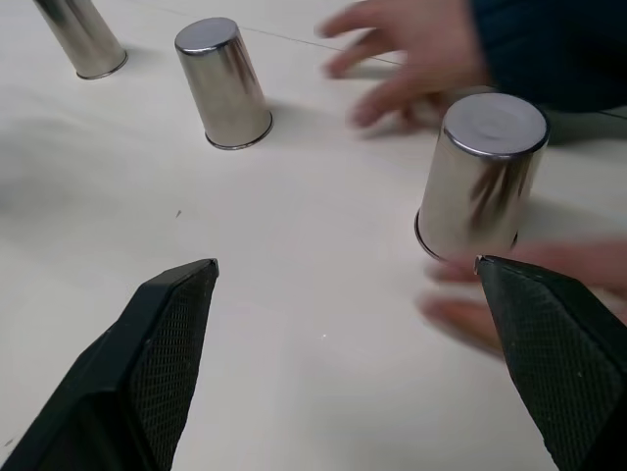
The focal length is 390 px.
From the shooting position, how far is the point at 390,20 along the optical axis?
27.3 cm

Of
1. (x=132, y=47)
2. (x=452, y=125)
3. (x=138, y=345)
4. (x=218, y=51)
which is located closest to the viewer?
(x=138, y=345)

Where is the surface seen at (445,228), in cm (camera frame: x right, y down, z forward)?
(7.7, -0.4, 21.6)

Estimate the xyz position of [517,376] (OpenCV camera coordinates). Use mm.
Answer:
(45, 31, 83)

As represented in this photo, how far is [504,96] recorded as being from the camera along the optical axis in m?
0.190

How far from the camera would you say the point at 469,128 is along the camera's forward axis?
0.598 feet

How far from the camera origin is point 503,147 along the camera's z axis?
0.174 m

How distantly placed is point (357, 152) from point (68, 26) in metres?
0.319

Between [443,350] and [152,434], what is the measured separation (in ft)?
0.529

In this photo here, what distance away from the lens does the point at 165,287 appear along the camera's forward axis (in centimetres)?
7.5

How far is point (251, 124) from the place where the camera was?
0.313m

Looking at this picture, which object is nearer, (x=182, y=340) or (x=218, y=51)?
(x=182, y=340)

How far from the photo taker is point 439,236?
224 mm

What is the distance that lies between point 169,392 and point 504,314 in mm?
74

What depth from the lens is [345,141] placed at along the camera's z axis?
0.299 m

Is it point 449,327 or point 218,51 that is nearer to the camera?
point 449,327

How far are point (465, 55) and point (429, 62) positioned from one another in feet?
0.076

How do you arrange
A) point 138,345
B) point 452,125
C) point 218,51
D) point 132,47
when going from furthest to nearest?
point 132,47, point 218,51, point 452,125, point 138,345

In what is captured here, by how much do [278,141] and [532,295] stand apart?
0.847ft

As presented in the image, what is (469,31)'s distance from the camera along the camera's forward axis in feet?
0.759

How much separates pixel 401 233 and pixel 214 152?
6.55 inches

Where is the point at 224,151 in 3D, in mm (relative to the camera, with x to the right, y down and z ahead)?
(-68, -68, 314)
